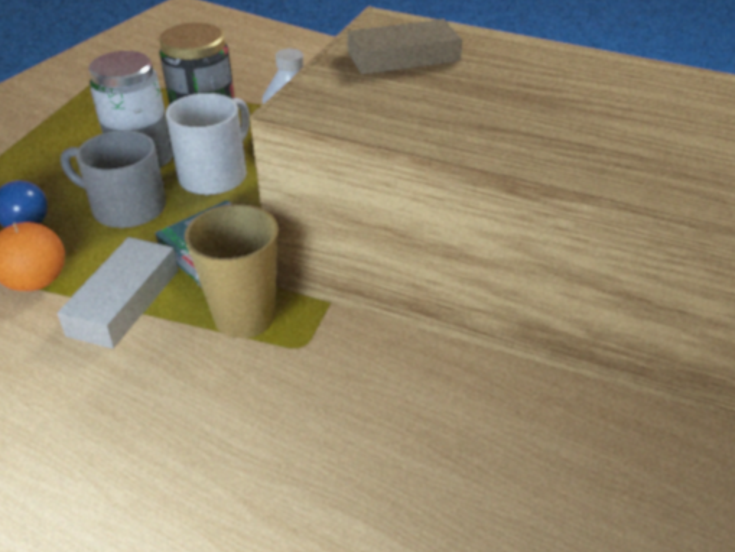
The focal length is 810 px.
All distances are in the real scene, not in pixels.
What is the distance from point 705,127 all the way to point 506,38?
24.6cm

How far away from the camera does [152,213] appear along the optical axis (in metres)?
0.958

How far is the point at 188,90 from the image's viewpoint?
1030 millimetres

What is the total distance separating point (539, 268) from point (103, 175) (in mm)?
493

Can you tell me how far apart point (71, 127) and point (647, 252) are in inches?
31.62

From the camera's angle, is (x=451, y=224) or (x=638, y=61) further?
(x=638, y=61)

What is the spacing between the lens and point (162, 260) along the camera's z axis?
0.856 meters

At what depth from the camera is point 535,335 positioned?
76.3 centimetres

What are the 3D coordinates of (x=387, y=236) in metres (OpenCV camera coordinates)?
(0.019, -0.038, 0.760)

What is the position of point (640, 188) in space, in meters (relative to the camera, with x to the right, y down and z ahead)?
(0.225, -0.072, 0.651)

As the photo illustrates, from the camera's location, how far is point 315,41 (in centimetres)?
131.8

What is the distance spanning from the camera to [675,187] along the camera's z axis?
0.652m

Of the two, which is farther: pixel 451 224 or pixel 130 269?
pixel 130 269

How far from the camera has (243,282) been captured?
0.755m

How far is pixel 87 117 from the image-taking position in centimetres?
113.7

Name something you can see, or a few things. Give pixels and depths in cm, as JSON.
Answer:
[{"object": "cup", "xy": [237, 279], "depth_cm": 75.0}, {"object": "ball", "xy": [19, 204], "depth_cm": 91.0}, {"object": "box", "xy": [403, 46], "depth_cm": 79.5}, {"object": "mug", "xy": [211, 146], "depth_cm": 95.7}]

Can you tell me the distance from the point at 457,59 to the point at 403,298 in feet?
0.823
